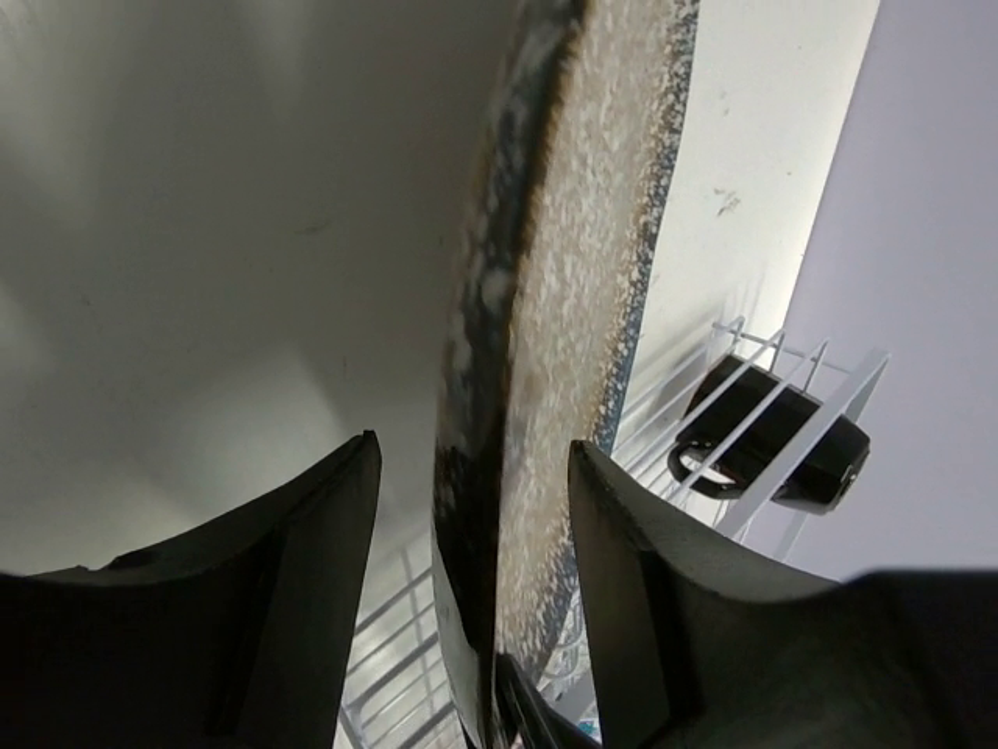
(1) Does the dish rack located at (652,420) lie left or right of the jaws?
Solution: right
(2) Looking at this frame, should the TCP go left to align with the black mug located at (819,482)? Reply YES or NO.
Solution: NO.
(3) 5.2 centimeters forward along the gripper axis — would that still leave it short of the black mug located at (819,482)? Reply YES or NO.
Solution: YES.
